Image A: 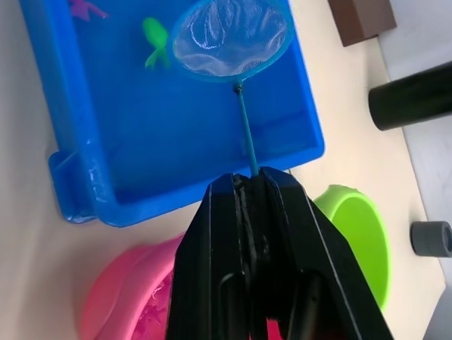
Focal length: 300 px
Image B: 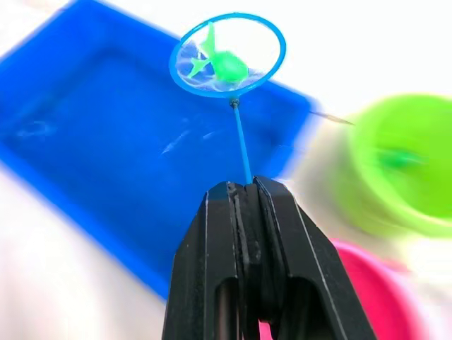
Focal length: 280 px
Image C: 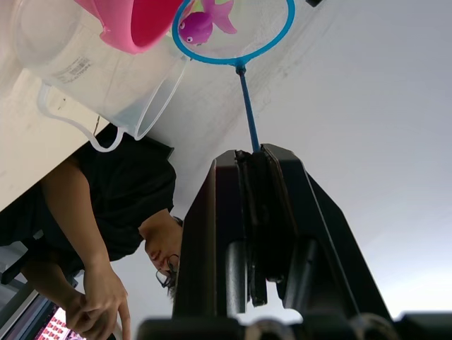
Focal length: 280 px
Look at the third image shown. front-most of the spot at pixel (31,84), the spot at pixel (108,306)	The spot at pixel (31,84)
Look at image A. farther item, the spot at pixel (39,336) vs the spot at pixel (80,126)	The spot at pixel (39,336)
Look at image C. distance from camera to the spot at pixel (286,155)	8cm
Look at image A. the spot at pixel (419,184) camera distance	60cm
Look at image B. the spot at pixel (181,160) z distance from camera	27cm
